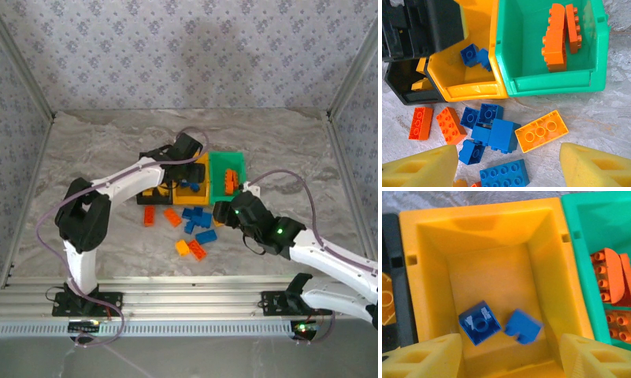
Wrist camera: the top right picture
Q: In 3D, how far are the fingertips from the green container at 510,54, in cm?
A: ~14.6 cm
